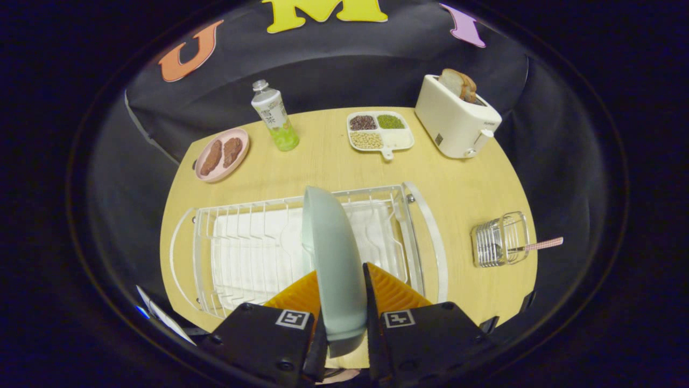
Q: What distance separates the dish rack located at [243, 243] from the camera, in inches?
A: Estimated at 11.8 in.
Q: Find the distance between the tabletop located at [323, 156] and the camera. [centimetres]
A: 40.6 cm or so.
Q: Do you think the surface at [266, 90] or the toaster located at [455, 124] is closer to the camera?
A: The surface at [266, 90] is closer.
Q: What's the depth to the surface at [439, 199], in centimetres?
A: Approximately 33.7 cm.
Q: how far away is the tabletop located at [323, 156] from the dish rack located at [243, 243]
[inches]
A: Roughly 11.5 in.
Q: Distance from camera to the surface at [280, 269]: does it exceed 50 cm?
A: no
